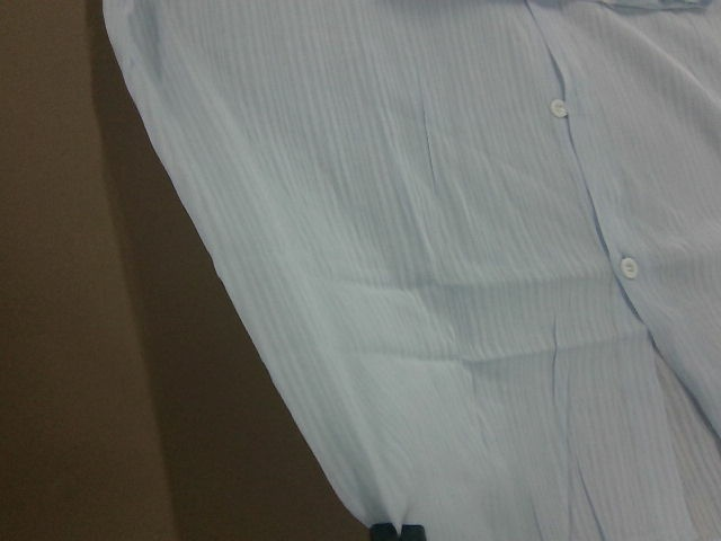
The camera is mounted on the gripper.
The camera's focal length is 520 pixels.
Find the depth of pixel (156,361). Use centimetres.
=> 26.9 centimetres
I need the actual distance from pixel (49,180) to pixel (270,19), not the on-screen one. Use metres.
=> 0.153 metres
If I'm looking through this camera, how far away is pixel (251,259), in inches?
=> 8.8 inches
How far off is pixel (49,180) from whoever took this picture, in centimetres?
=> 27.7 centimetres
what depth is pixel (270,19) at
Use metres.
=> 0.305 metres
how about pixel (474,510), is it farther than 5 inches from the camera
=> Yes
